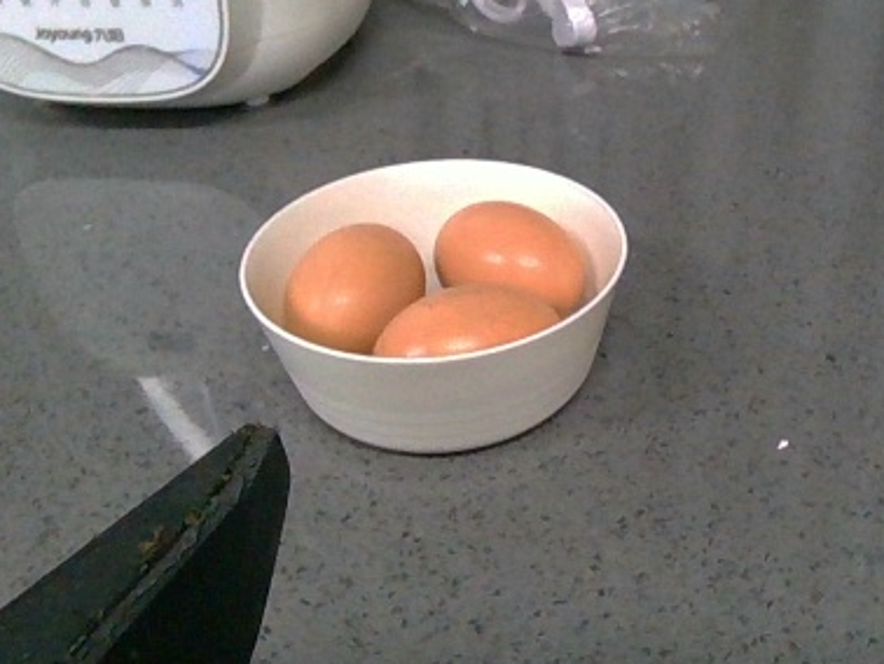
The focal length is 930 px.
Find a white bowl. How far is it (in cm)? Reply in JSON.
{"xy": [443, 405], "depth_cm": 24.8}
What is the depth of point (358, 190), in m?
0.32
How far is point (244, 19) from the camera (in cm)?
44.2
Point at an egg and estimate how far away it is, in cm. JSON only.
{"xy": [494, 241], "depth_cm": 29.8}
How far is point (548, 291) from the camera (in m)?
0.29
